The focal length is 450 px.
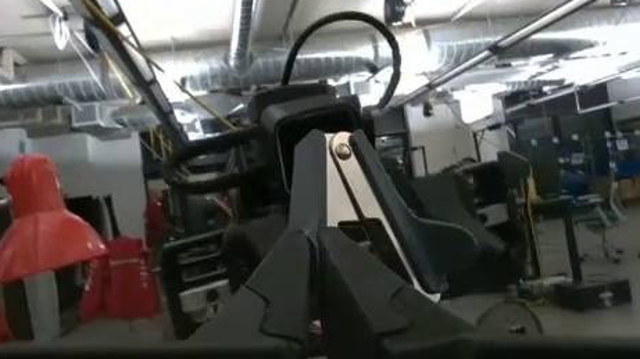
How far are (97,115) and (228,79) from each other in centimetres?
177.1

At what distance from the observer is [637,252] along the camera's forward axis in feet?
18.98

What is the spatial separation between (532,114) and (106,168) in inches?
212.00

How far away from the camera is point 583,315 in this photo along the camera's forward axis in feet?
13.22

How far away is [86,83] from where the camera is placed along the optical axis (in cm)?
420.9

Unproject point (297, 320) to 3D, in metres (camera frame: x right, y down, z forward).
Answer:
(-0.003, 0.020, 0.064)

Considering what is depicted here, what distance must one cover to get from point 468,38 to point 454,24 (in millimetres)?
211

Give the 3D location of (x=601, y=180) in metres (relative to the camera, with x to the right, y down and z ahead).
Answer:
(3.440, 0.012, 5.909)

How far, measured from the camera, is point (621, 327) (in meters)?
3.66

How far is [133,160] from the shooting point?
5.43 m

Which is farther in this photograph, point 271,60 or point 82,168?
point 82,168

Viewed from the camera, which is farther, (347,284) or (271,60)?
(271,60)

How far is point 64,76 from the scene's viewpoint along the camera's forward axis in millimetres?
4105

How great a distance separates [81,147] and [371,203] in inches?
235.65

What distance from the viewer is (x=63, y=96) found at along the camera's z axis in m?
4.30

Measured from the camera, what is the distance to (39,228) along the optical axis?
0.45 m

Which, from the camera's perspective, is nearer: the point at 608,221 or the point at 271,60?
the point at 271,60
